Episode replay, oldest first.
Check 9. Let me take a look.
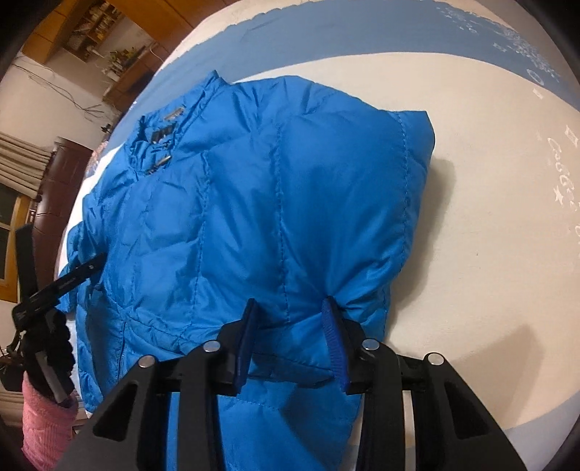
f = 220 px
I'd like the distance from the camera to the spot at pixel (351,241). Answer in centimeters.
10.0 centimetres
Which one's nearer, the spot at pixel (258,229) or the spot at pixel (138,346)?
the spot at pixel (258,229)
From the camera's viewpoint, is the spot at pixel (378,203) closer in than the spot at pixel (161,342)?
yes
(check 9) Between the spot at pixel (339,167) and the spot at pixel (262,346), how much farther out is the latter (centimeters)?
2.1 centimetres
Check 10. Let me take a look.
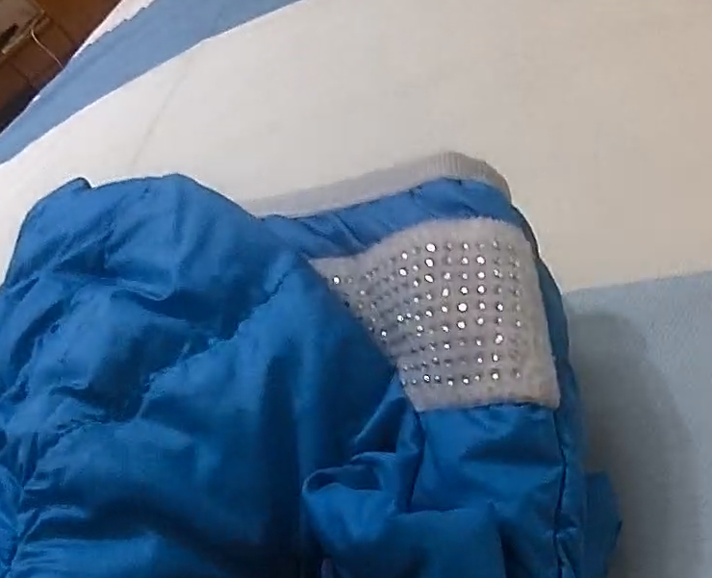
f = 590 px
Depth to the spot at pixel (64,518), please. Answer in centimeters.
9.7 centimetres
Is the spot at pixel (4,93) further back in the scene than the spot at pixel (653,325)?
yes
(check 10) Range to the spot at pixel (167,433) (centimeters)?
10.8 centimetres
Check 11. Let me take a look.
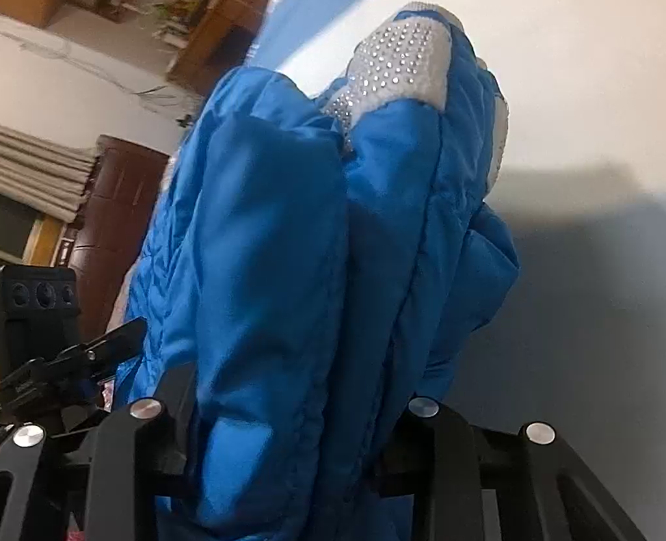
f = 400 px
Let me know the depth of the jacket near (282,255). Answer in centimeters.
7.0 centimetres
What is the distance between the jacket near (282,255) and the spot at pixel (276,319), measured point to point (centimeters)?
1.1 centimetres
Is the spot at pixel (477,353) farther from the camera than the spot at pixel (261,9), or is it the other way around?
the spot at pixel (261,9)
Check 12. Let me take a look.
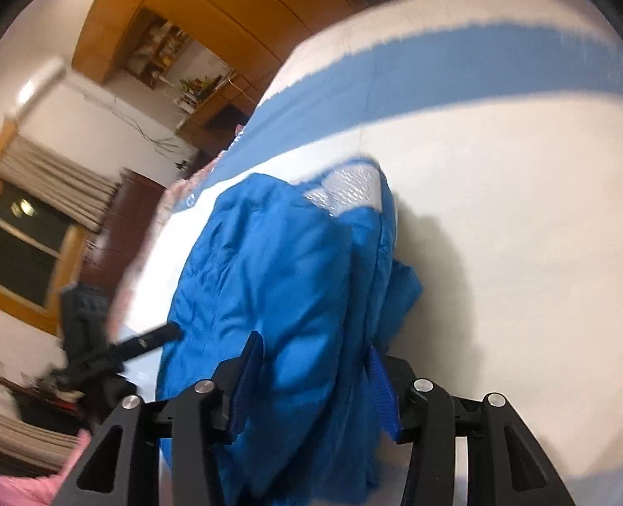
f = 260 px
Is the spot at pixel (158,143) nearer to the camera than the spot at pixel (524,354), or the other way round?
the spot at pixel (524,354)
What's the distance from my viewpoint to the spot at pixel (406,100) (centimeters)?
23.9 centimetres
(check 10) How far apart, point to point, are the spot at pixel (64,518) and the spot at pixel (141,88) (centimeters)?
45.3 centimetres
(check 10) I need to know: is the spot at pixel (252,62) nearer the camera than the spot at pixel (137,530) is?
no
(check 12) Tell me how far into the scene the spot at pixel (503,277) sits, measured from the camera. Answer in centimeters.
12.3 centimetres
